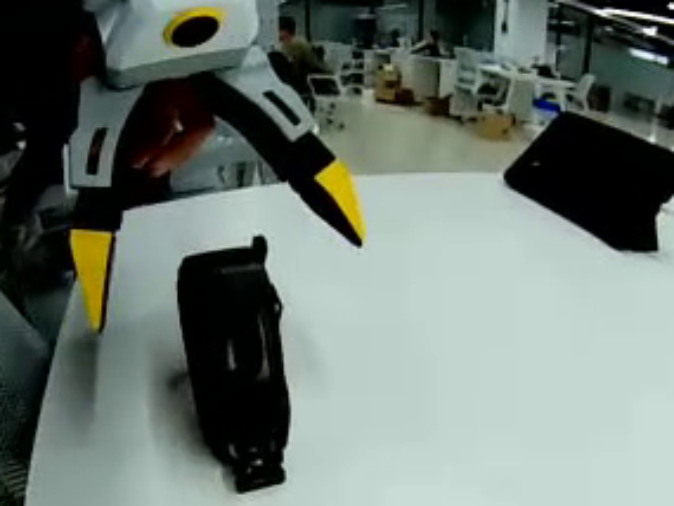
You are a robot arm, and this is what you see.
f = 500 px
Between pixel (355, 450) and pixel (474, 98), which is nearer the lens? pixel (355, 450)
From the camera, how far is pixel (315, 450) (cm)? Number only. 22.8
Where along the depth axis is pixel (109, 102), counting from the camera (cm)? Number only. 23.6
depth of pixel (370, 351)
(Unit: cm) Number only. 30.3
